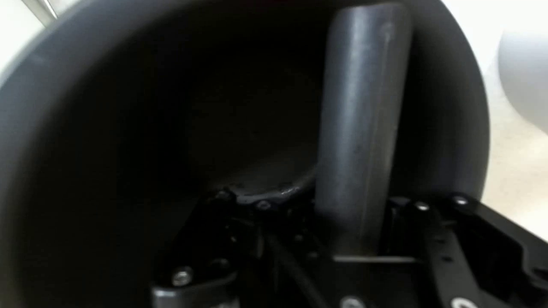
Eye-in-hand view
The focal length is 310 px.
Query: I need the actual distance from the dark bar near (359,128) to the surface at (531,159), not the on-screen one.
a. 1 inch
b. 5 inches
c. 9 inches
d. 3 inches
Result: c. 9 inches
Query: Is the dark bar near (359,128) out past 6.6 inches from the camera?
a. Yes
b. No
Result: b. No
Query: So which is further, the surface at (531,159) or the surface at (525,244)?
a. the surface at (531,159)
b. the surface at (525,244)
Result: a. the surface at (531,159)
